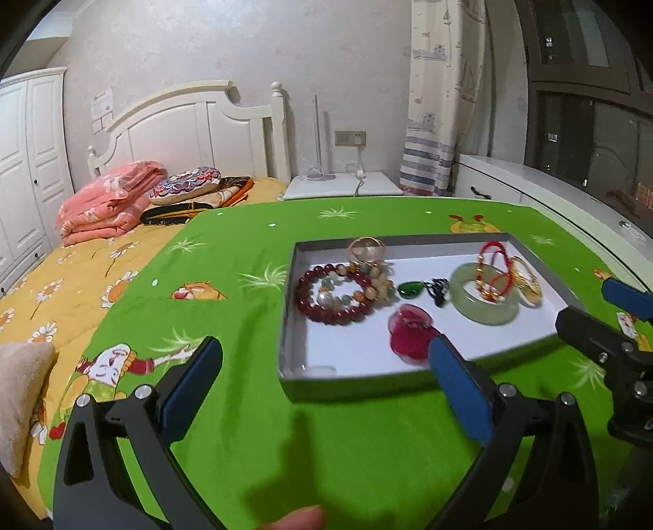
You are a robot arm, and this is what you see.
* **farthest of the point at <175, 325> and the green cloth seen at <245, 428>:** the point at <175, 325>
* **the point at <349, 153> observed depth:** 1326 mm
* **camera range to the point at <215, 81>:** 1004 mm
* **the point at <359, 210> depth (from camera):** 439 mm
